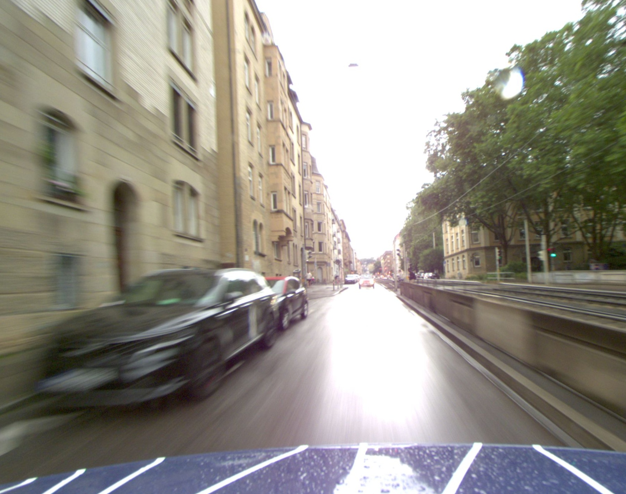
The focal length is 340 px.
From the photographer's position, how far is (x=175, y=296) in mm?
6571

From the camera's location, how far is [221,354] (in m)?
4.88

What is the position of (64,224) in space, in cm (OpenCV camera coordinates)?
(-541, -44, 855)

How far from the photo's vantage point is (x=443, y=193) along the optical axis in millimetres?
36164

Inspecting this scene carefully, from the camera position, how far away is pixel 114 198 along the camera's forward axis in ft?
35.7

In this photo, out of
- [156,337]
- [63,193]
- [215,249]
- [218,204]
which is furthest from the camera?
[218,204]

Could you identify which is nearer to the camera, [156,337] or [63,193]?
[156,337]

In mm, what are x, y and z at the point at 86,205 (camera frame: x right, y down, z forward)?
(-5116, -913, 8846)

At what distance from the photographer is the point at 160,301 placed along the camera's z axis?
6353 millimetres

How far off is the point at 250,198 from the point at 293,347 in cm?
1449

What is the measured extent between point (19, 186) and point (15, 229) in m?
0.87

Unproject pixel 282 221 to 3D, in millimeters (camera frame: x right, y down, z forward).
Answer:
(-1985, -1748, 25080)

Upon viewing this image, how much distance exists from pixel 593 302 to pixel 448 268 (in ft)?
185

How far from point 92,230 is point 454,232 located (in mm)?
59432

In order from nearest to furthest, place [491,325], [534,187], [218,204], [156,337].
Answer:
1. [156,337]
2. [491,325]
3. [218,204]
4. [534,187]

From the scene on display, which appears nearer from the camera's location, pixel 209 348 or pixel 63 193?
pixel 209 348

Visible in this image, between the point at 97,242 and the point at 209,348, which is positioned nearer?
the point at 209,348

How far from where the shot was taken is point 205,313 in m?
5.04

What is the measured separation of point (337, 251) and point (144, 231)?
223 ft

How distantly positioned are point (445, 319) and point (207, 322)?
6.32 meters

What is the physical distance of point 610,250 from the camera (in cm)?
4266

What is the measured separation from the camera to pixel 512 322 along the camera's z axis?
172 inches

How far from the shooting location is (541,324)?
719 centimetres
